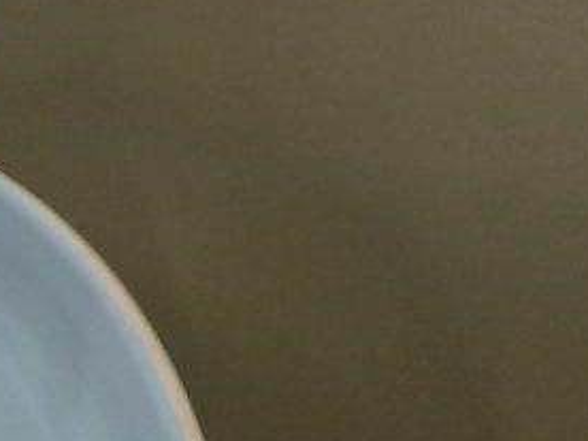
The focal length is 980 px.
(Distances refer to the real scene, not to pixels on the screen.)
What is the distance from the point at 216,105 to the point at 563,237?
0.287 feet

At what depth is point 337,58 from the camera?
0.249 m

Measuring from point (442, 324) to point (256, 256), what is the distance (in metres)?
0.046

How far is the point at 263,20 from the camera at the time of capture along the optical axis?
252mm

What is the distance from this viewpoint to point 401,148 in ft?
0.800

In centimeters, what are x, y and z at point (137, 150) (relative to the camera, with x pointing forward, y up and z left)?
(24.8, 1.8, 4.0)

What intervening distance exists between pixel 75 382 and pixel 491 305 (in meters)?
0.096

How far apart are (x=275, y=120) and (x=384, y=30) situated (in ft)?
0.114

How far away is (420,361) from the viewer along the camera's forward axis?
23.5cm

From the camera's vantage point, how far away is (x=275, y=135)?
0.246 meters

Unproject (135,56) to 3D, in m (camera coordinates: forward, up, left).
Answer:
(0.252, 0.043, 0.041)

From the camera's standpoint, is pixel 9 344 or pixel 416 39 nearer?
pixel 9 344

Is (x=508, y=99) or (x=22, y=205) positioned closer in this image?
(x=22, y=205)

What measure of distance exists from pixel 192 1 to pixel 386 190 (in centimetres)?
7.0

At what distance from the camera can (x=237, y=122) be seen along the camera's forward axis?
0.248 meters

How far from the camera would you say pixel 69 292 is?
0.695ft

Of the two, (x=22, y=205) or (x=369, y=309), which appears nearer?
(x=22, y=205)

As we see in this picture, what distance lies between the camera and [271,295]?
0.240 metres

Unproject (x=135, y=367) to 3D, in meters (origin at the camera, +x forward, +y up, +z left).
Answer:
(0.206, -0.031, 0.033)

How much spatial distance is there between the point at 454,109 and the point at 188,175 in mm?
66

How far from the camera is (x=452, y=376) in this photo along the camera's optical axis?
0.234 metres
